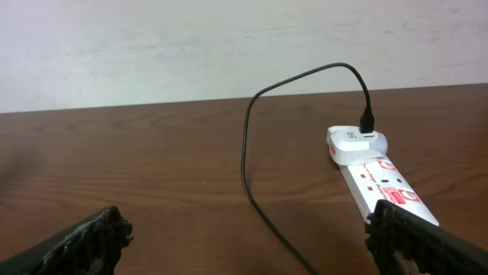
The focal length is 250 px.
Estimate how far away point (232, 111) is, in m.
0.550
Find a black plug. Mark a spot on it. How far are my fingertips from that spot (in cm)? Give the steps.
Where the fingertips would meet: at (241, 227), depth: about 9.5 cm
Black plug: at (367, 121), depth: about 32.6 cm
Forward = object depth - fingertip depth = 32.6 - 9.5 = 23.1 cm
Right of the fingertips: about 16.6 cm
Down from the fingertips: about -5.4 cm
Straight-line distance = sqrt(forward^2 + right^2 + down^2) = sqrt(23.1^2 + 16.6^2 + (-5.4)^2) = 29.0 cm
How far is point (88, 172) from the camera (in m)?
0.410
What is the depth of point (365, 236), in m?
0.262
